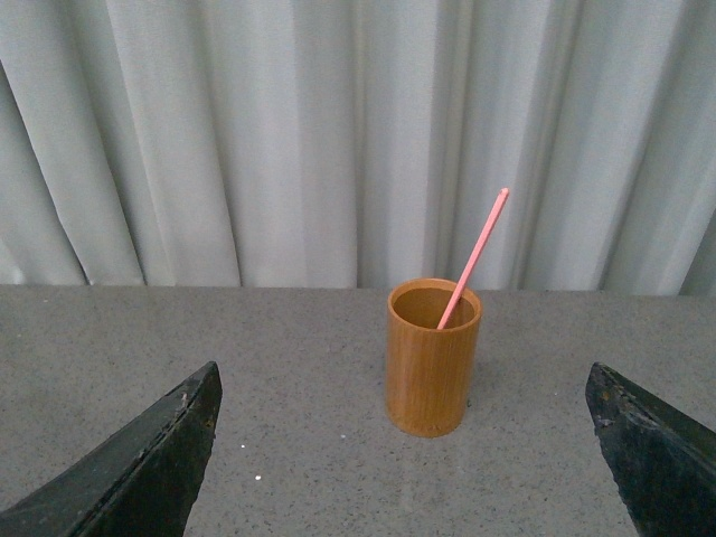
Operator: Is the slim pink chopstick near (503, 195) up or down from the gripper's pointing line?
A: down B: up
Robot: A
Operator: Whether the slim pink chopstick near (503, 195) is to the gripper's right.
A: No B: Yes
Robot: B
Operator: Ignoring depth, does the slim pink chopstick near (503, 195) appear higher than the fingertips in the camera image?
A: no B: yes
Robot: B
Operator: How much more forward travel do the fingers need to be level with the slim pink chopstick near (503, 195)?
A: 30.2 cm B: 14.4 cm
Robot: A
